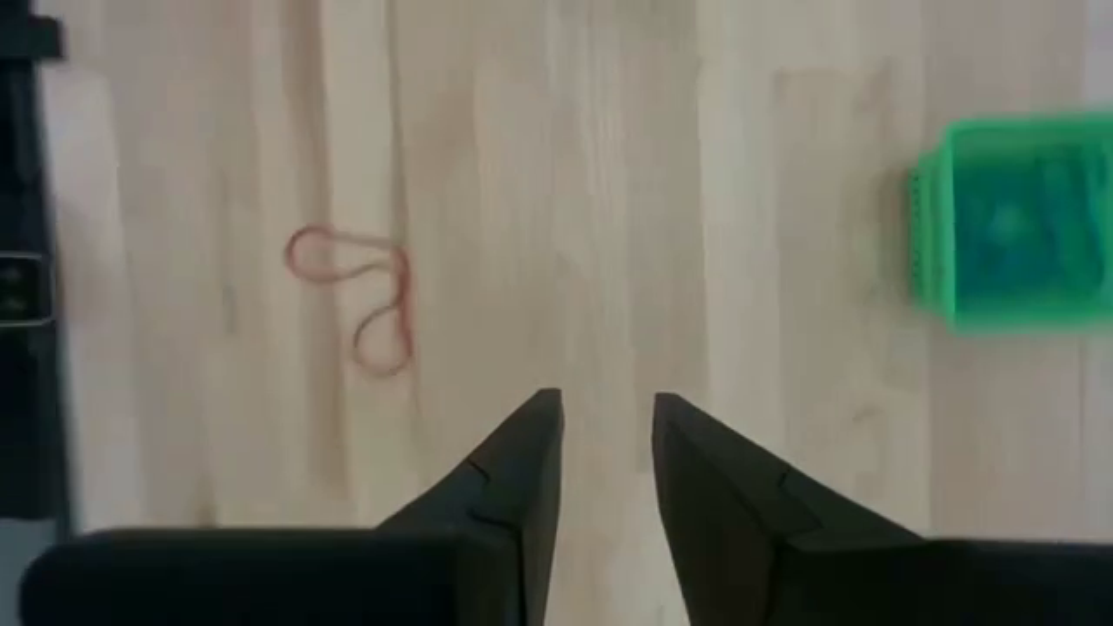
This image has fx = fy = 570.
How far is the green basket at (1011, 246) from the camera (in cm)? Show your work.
Actual size ≈ 12.0 cm
Opposite edges: (1011, 119), (1011, 327)
Apparent size = 327 − 119 = 208 px
Distance = focal length × actual size ÷ apparent size = 570 × 12.0 ÷ 208 = 32.9 cm
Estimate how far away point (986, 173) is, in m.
0.342
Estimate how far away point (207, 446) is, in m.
0.369
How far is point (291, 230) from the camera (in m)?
0.360
